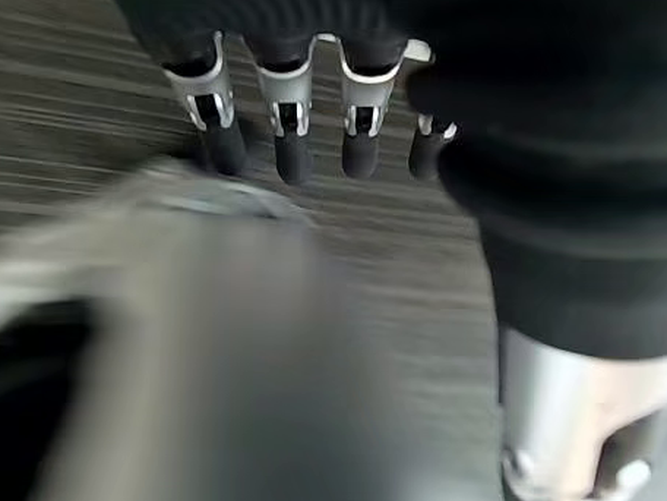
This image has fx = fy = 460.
Please verify whether the lens is less than 300 millimeters from point [607, 383].
=> yes
Please verify whether the lens is less than 150 millimeters from point [495, 223].
=> yes
Please verify whether the lens is less than 300 millimeters from point [560, 280].
=> yes
Please verify whether the lens is less than 400 millimeters from point [517, 490].
=> yes
Please verify whether the lens is less than 200 millimeters from point [376, 28].
=> yes
Please verify whether the lens is less than 30 millimeters from point [641, 201].
=> no
